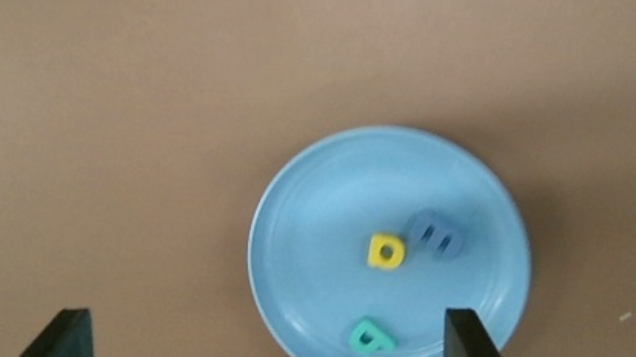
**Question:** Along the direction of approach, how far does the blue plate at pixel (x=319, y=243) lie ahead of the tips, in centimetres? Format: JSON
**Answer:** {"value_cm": 27.9}

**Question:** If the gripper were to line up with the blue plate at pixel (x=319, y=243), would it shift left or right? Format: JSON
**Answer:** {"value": "right"}

